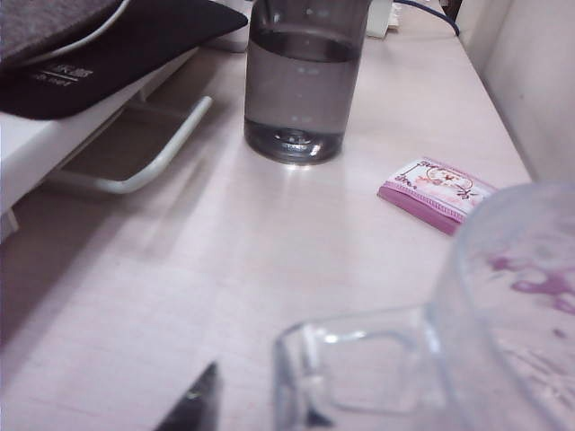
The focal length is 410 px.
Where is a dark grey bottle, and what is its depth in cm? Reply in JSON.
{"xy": [304, 48], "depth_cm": 22.7}
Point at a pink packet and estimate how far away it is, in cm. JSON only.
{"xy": [429, 189], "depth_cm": 25.1}
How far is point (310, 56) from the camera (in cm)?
23.0
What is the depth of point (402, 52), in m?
0.48
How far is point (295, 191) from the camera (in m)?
0.24
